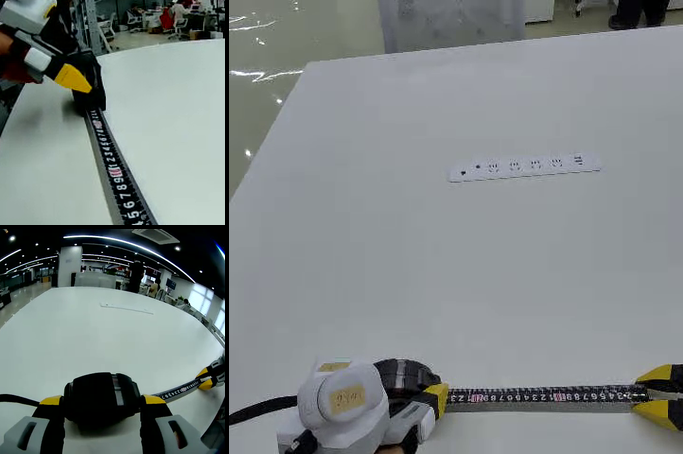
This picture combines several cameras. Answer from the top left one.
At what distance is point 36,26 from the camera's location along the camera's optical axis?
260 millimetres

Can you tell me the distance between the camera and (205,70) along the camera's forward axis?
1.395 feet

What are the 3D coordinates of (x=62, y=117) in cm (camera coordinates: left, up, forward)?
(7.7, -0.6, 33.3)

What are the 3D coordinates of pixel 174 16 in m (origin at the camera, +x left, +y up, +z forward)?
(-1.283, 2.277, 4.586)

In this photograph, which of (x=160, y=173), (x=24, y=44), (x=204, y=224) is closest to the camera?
(x=204, y=224)

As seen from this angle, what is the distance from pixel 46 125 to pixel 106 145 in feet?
0.46

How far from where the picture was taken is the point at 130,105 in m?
0.32

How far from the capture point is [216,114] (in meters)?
0.26

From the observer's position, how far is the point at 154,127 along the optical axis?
256 mm

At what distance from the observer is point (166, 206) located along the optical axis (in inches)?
5.91

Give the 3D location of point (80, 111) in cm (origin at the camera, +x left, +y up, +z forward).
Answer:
(4.8, 0.3, 32.5)

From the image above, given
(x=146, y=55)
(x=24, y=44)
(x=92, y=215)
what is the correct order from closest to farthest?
(x=92, y=215), (x=24, y=44), (x=146, y=55)

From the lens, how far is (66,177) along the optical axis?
0.679 feet

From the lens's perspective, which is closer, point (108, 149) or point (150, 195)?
point (150, 195)

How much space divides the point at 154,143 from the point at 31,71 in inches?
7.51

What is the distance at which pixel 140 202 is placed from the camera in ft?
0.49

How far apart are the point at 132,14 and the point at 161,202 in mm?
6359

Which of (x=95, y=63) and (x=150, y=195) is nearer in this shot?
(x=150, y=195)

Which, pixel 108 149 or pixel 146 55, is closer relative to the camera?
pixel 108 149

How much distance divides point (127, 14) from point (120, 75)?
6.05m

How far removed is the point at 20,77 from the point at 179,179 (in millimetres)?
256

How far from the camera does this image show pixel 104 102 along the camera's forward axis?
314 mm

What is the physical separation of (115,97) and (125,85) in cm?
5.8
